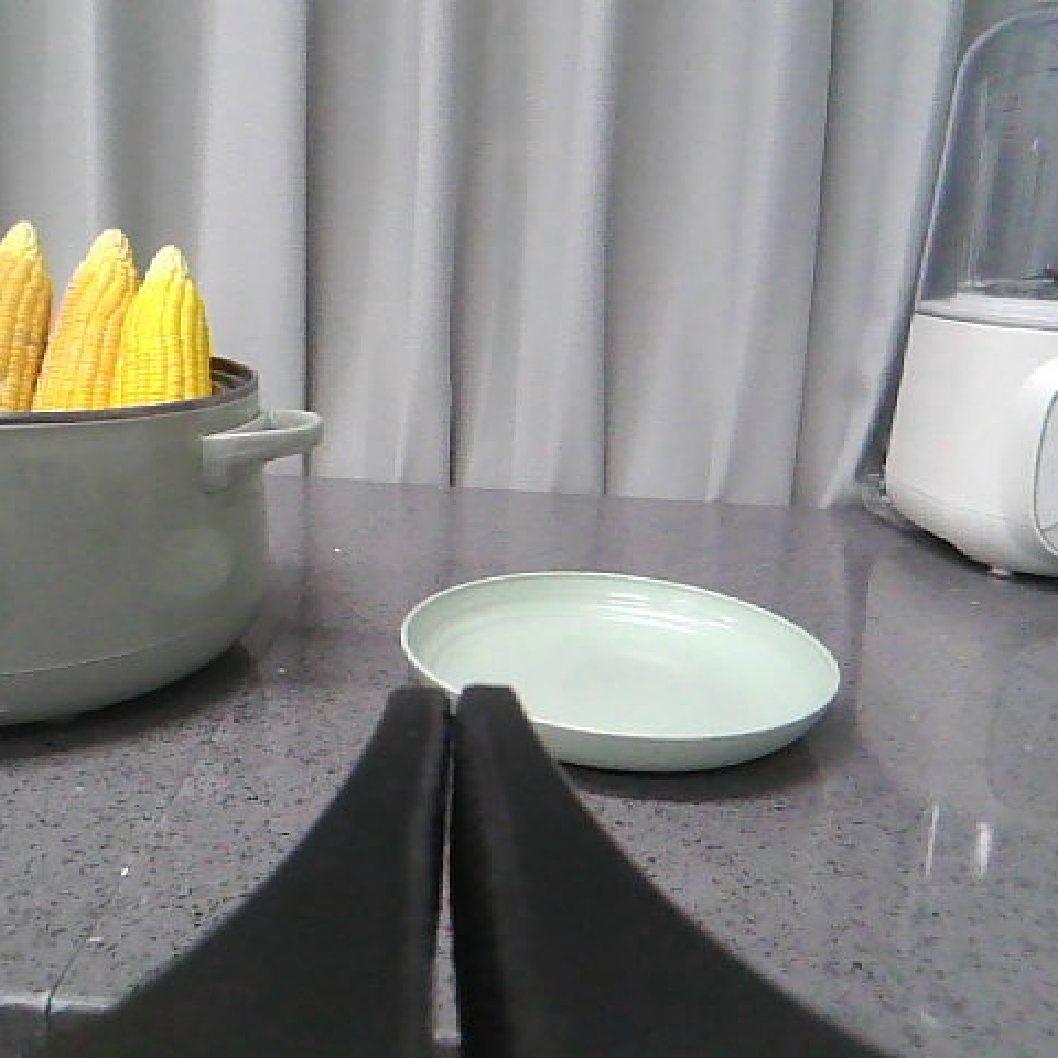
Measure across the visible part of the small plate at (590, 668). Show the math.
Physical size ~ 18.7 cm
Endpoints: (401, 643), (830, 700)
Apparent size = sqrt((830 - 401)**2 + (700 - 643)**2) = 433 px
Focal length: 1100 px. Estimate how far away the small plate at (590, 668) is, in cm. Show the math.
Depth = focal length * physical size / apparent size = 1100 * 18.7 / 433 = 47.5 cm
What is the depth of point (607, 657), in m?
0.541
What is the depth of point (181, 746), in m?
0.449
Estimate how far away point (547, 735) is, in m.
0.422
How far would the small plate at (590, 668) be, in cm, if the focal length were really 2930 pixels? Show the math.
Depth = focal length * physical size / apparent size = 2930 * 18.7 / 433 = 126.5 cm
